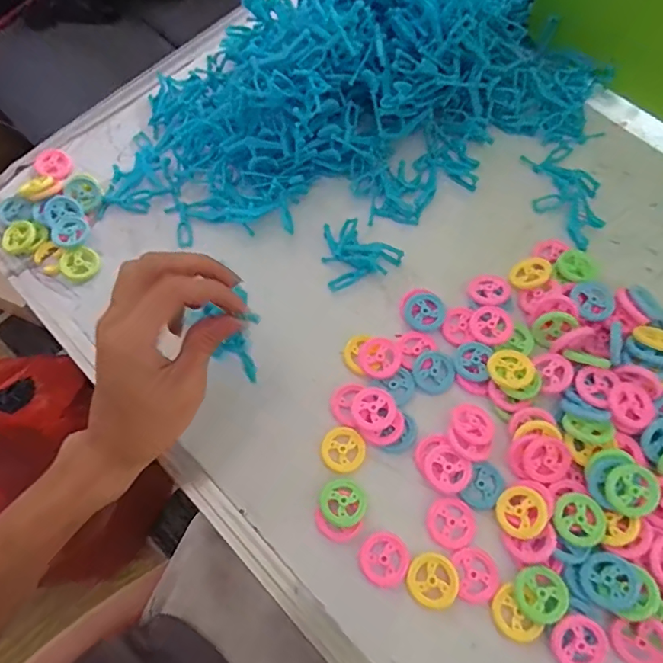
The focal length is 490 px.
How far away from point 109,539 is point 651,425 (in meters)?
0.729

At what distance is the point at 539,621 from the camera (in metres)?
0.280

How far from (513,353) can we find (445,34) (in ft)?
0.818

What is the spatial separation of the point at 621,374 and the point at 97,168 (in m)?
0.454

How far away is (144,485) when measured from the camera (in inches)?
29.77

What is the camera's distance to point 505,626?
28.5 centimetres

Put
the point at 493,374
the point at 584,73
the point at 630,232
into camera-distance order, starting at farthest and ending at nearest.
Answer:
1. the point at 584,73
2. the point at 630,232
3. the point at 493,374

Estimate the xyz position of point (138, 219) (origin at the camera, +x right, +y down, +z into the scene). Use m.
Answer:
(-0.164, -0.095, 0.420)

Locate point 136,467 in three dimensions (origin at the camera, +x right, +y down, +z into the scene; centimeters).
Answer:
(-11.1, 7.7, 28.1)

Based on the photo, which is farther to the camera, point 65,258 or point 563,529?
point 65,258

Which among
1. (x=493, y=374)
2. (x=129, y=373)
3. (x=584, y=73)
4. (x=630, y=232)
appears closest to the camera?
(x=129, y=373)

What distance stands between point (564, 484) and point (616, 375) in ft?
0.265

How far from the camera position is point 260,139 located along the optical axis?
39.7cm

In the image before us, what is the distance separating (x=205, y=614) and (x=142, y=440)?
0.782 ft

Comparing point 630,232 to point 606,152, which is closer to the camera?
point 630,232

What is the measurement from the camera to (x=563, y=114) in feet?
1.368

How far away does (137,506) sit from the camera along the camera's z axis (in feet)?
2.476

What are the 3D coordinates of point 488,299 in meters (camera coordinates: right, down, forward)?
(0.114, -0.023, 0.359)

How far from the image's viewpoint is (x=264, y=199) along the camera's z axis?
1.305ft

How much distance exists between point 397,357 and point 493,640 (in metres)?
0.178

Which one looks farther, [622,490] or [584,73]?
[584,73]

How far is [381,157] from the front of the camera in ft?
1.350

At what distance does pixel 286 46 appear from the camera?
367mm
